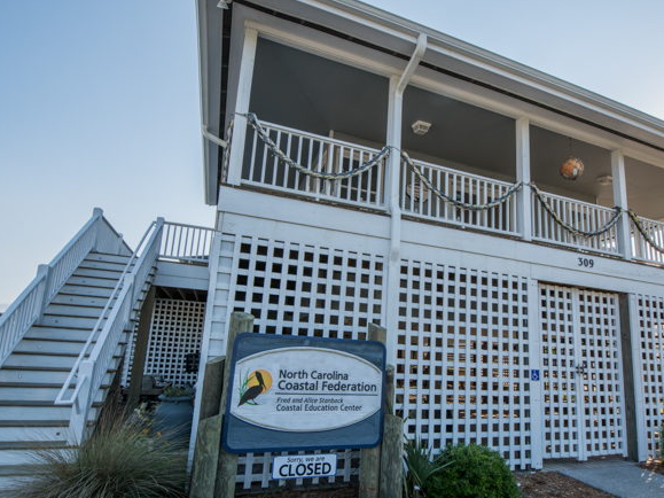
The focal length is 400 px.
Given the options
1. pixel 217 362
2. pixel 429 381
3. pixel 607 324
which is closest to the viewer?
pixel 217 362

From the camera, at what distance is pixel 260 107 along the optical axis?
24.9ft

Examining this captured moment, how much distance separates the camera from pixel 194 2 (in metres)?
5.03

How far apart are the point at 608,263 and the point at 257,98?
21.3 ft

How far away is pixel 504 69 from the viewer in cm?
554

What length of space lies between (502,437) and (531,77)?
499 cm

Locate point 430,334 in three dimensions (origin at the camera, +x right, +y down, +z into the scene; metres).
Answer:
(1.26, 1.08, 4.95)

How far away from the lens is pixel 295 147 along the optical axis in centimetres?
908

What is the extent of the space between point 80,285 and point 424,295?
18.7 ft

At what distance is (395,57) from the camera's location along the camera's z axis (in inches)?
216

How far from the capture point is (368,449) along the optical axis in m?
3.59

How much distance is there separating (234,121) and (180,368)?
950 cm

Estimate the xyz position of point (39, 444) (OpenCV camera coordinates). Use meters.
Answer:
(-2.70, 1.83, 3.96)

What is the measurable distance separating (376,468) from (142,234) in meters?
6.39

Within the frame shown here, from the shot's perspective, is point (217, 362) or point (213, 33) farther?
point (213, 33)

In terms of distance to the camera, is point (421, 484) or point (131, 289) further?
point (131, 289)

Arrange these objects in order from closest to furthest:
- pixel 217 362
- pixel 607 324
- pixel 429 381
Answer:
pixel 217 362
pixel 429 381
pixel 607 324

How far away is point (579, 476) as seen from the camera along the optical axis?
4.71 meters

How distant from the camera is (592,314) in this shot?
6.04m

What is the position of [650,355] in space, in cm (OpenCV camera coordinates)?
(518, 172, 598)

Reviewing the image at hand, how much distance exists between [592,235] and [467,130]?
2.88 metres

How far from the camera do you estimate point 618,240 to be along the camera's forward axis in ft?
21.6
